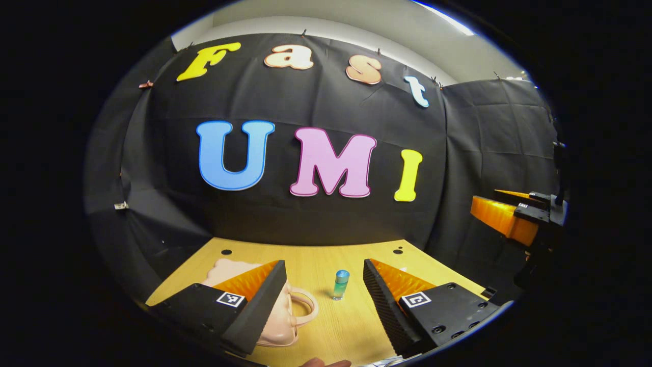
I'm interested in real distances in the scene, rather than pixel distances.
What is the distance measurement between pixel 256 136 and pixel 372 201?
59.4 centimetres

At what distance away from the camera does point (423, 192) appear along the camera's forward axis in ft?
2.726

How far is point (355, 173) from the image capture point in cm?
70.3

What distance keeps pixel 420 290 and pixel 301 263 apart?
60.5 centimetres

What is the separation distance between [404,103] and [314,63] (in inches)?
20.78

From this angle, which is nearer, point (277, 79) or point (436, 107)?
point (277, 79)

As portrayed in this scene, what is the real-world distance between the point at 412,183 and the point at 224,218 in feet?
3.076

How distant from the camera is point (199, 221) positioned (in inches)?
23.21

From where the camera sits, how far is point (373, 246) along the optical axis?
2.553 feet

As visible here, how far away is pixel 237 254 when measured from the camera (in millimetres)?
560

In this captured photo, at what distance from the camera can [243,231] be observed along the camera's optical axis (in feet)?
2.140

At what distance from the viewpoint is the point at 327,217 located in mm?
724

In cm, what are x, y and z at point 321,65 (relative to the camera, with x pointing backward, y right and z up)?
(-57.8, -3.8, 65.5)

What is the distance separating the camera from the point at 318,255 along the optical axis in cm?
66.3

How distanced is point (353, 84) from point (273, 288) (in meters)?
0.861

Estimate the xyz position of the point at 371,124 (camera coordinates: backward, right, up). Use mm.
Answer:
(-697, 191, 329)

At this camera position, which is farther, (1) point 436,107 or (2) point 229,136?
(1) point 436,107

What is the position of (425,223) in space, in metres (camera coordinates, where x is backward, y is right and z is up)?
(-0.869, 0.584, -0.251)

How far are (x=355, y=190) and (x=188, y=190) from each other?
77.5cm

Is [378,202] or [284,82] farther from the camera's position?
[378,202]

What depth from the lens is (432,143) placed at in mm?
798
